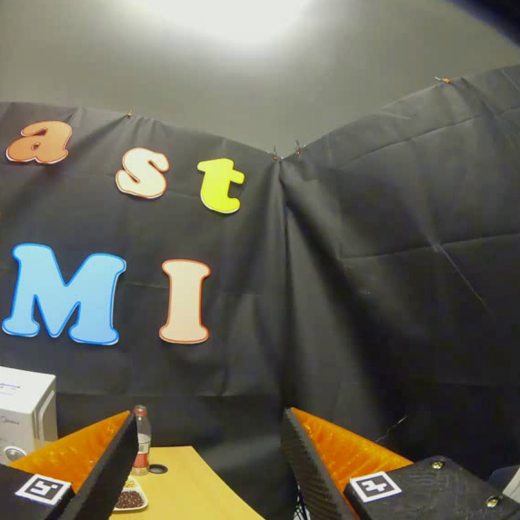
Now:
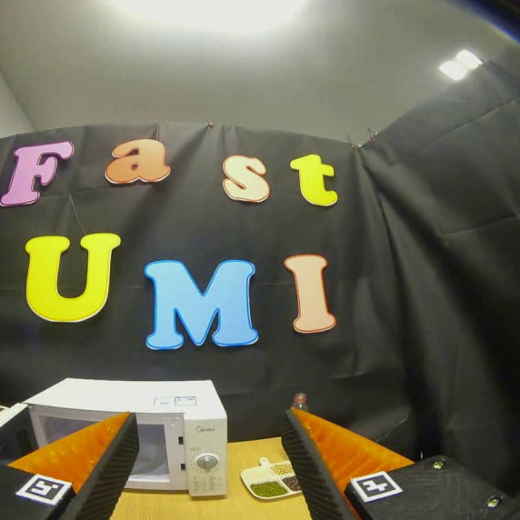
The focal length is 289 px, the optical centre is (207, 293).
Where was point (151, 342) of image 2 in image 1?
[7, 326]
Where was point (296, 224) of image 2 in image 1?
[185, 226]
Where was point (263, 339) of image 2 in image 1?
[123, 342]
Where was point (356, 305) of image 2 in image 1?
[236, 322]
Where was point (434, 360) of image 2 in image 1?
[312, 389]
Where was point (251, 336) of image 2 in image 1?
[110, 337]
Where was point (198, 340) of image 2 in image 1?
[54, 331]
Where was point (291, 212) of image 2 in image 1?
[183, 213]
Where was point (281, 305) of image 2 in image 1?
[150, 308]
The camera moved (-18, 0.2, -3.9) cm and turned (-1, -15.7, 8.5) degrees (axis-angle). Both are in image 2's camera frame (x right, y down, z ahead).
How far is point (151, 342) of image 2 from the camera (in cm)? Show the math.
Same point in image 1: (7, 326)
Lens distortion: too large to triangulate
Depth ≈ 84.0 cm
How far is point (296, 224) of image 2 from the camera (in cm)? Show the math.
Same point in image 1: (185, 226)
Lens distortion: too large to triangulate
Depth ≈ 99.3 cm
